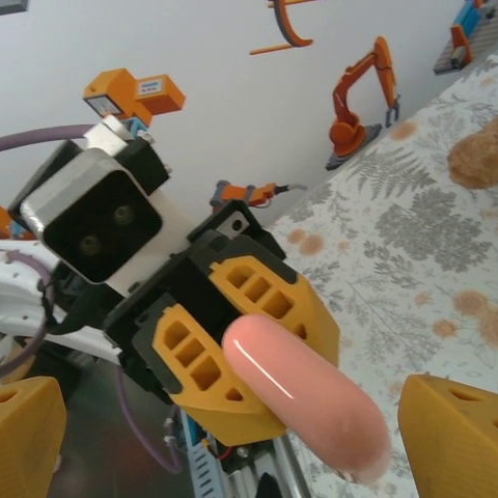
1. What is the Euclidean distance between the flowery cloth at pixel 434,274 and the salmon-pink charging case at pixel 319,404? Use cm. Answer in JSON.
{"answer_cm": 42.7}
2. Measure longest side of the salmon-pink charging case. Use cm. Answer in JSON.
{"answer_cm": 6.0}
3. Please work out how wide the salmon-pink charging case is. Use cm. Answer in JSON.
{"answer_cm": 2.2}
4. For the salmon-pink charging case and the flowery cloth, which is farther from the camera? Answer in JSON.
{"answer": "flowery cloth"}
